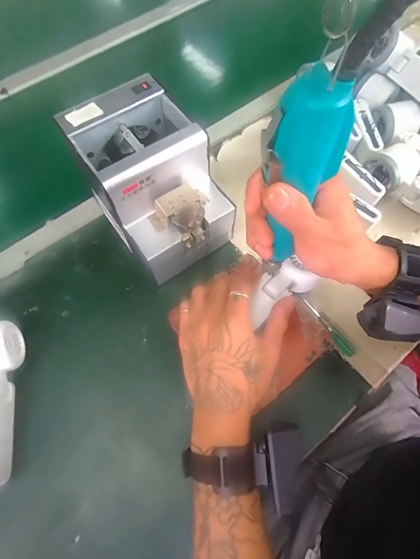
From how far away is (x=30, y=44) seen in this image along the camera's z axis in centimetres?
120.0

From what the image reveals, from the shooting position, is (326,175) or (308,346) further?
(308,346)

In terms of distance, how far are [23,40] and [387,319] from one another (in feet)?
5.095

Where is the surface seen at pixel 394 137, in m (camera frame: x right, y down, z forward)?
(0.274, -0.211, 0.472)

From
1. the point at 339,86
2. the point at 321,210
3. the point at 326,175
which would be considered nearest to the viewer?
the point at 339,86

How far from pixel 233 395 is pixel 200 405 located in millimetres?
36

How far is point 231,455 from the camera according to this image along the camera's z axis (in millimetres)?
270

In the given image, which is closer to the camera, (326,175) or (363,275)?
(326,175)

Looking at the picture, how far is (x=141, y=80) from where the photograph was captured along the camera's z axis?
1.177ft

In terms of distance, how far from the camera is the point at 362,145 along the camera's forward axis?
466 millimetres

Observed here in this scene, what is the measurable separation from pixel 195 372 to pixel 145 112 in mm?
294

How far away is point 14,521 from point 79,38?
4.964ft

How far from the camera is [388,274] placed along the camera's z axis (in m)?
0.275

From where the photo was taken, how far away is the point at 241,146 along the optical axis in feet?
1.676

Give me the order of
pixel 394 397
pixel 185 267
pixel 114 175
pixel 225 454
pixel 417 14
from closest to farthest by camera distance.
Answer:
pixel 225 454 → pixel 114 175 → pixel 185 267 → pixel 394 397 → pixel 417 14

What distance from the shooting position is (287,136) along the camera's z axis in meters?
0.188

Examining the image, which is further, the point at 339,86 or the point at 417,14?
the point at 417,14

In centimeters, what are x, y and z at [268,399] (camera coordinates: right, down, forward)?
(5.9, 12.2, 32.3)

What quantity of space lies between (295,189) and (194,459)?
0.802 feet

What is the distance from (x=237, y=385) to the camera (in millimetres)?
287

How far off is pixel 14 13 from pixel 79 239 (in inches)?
48.25

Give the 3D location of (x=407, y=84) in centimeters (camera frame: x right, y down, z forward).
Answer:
(28.9, -28.6, 46.6)

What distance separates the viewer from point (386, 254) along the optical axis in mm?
275
